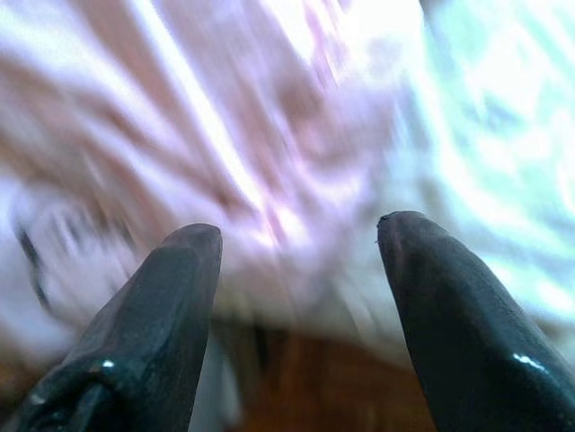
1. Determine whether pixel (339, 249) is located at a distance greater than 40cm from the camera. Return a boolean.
false
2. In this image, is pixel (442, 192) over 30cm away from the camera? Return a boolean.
false
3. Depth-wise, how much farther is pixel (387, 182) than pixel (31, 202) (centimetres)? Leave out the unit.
4.1
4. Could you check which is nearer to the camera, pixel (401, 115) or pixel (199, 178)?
pixel (199, 178)
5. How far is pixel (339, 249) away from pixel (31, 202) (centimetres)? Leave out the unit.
16.7
